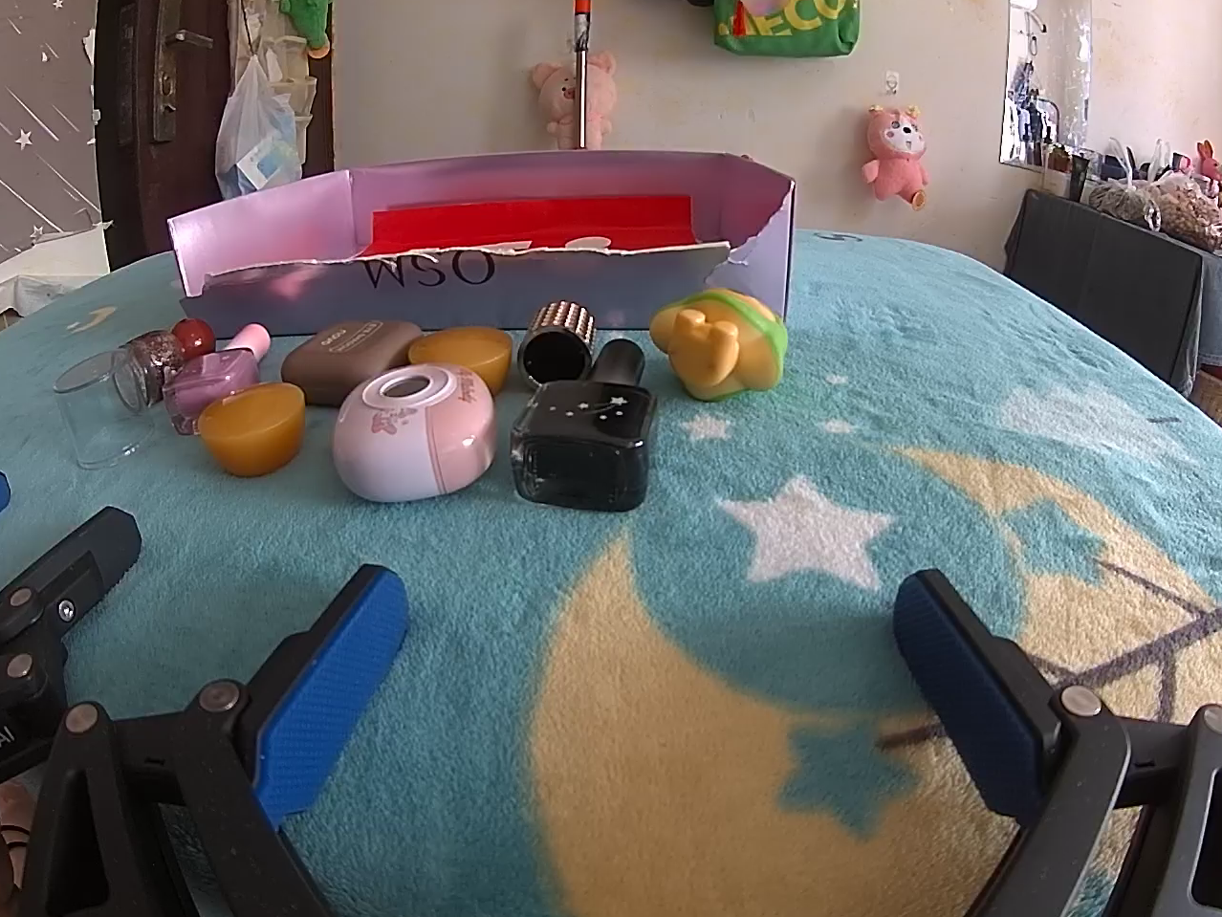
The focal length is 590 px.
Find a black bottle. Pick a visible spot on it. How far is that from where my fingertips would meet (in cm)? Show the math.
Where the fingertips would meet: pixel (656, 570), depth: about 12.9 cm
Black bottle: pixel (582, 432), depth: about 13.5 cm
Ahead = object depth - fingertip depth = 13.5 - 12.9 = 0.6 cm
Right of the fingertips: about -1.7 cm
Down from the fingertips: about -3.1 cm
Total distance = sqrt(ahead^2 + right^2 + down^2) = sqrt(0.6^2 + (-1.7)^2 + (-3.1)^2) = 3.6 cm
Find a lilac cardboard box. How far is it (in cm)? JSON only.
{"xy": [291, 272], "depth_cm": 22.3}
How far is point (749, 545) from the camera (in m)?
0.130
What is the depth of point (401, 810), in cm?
6.9
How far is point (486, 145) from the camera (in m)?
1.272
